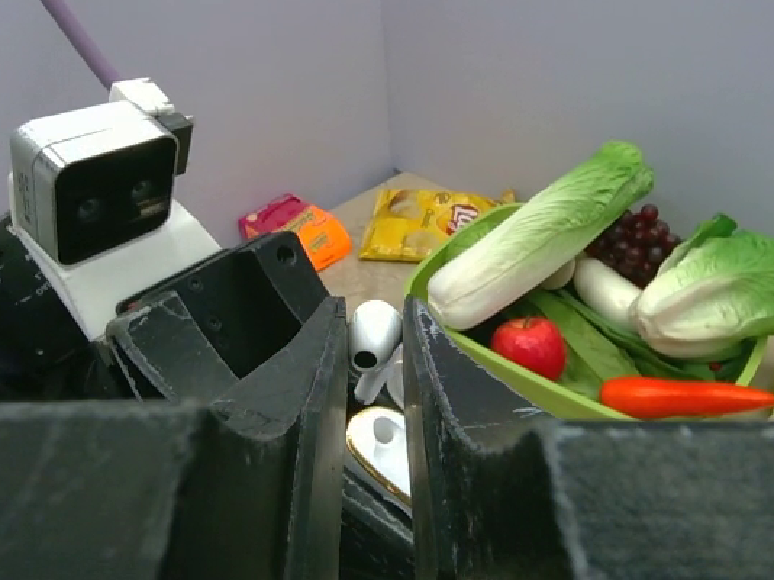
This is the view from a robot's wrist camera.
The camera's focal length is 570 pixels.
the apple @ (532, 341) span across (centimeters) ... 7.0
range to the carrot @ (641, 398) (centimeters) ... 51.0
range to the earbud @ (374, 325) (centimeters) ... 14.3
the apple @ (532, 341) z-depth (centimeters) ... 57.4
